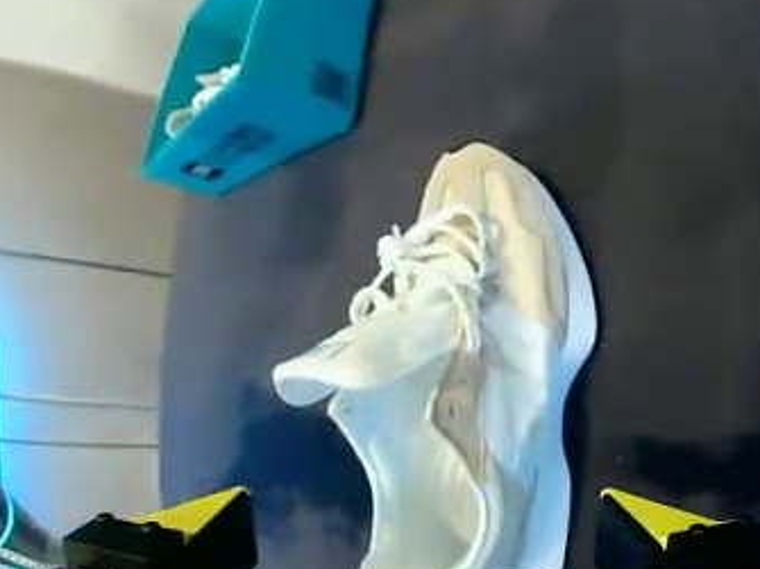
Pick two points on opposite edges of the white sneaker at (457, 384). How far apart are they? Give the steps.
True span ~ 15.6 cm
Edges: (344, 432), (595, 326)
Span in the image = sqrt((595 - 344)**2 + (432 - 326)**2) = 272 px
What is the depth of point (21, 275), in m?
1.348
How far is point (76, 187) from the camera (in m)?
1.361
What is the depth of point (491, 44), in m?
0.352
